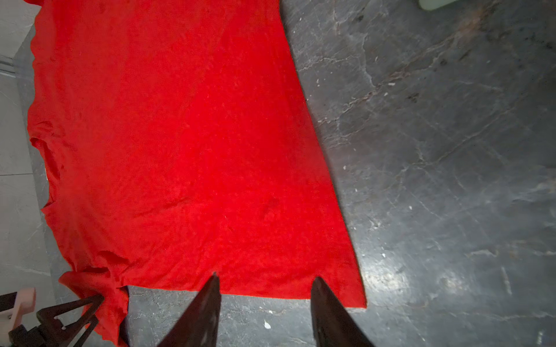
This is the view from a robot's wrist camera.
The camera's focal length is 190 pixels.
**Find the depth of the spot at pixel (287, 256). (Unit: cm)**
~19.6 centimetres

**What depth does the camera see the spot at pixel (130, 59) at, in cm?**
~28.0 centimetres

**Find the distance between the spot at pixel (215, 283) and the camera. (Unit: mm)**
~87 millimetres

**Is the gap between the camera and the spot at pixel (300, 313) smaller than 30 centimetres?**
yes

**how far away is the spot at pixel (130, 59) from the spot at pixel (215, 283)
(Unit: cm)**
~32.8 centimetres

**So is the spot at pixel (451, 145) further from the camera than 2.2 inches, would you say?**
yes

